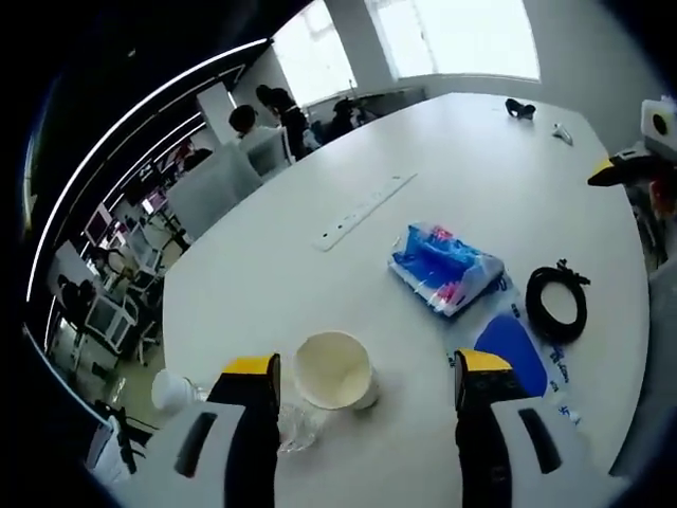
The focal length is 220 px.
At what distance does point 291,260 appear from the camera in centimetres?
41.3

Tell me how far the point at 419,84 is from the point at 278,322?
2703 mm

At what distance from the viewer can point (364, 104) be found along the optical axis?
2.271 m

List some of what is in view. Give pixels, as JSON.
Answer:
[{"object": "clear crumpled plastic bottle", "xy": [185, 396]}, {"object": "black coiled cable", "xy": [554, 301]}]

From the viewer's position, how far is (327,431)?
7.54 inches

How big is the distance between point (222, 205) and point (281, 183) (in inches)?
16.86

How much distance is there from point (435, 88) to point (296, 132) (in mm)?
1716

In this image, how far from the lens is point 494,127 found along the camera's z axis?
2.041 feet

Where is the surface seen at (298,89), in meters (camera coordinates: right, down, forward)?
(-1.103, -3.087, 3.051)

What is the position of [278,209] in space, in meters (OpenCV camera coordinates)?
(-0.233, -0.149, 0.600)

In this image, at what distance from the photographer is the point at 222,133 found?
3.751m

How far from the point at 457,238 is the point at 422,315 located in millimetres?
142

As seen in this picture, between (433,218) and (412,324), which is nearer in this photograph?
(412,324)

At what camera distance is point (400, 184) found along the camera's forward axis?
48.4 centimetres

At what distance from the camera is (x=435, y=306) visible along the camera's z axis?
0.237 m

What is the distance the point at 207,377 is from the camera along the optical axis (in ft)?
0.907

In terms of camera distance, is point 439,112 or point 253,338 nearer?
point 253,338

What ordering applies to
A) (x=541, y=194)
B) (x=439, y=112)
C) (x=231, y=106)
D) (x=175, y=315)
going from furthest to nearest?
(x=231, y=106)
(x=439, y=112)
(x=175, y=315)
(x=541, y=194)
